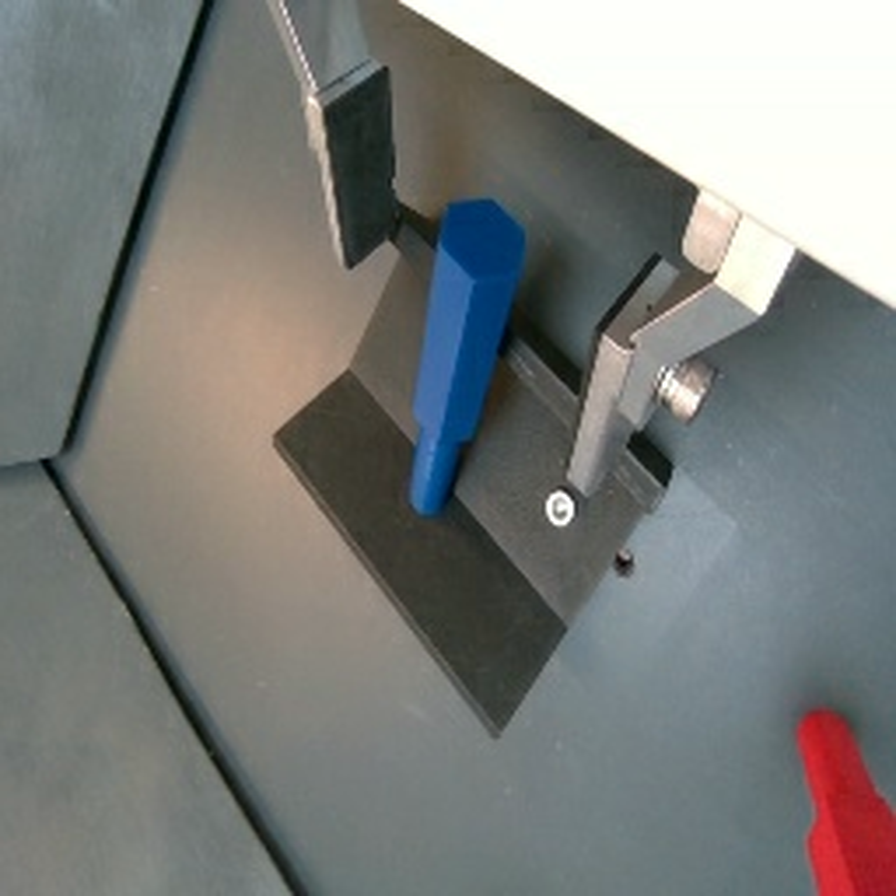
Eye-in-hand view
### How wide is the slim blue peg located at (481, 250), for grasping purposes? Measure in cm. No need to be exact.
The slim blue peg located at (481, 250) is roughly 2 cm across.

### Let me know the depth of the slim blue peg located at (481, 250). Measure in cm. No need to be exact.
The depth of the slim blue peg located at (481, 250) is 13 cm.

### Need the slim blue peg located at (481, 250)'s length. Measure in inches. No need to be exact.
In the real world, the longest dimension of the slim blue peg located at (481, 250) is about 4 in.

